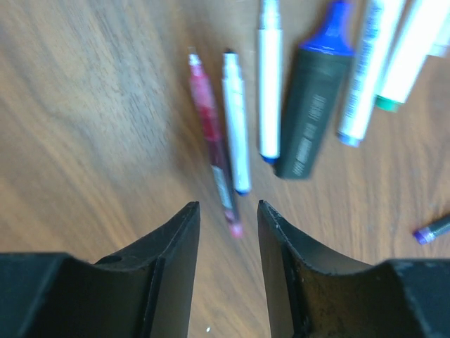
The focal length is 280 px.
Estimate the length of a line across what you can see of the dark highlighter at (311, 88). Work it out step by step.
Actual size ≈ 2.4 cm
Endpoints: (292, 82), (336, 97)
Size in pixels = √((336 − 292)² + (97 − 82)²) = 46 px
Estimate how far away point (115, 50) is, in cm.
13.2
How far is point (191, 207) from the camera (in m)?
0.13
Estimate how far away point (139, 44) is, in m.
0.13
